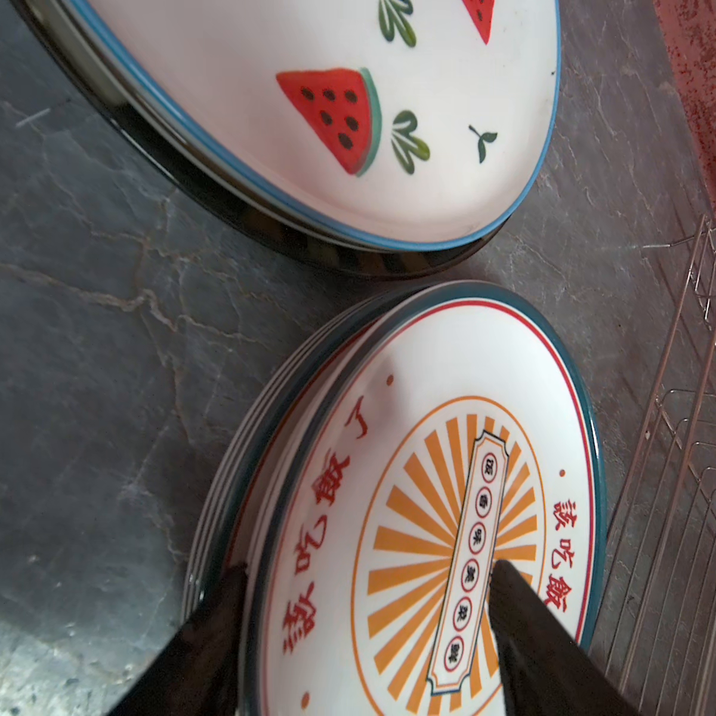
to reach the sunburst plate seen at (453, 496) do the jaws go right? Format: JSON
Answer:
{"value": true}
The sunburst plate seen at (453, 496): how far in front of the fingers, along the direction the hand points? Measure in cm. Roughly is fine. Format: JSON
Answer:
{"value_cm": 5}
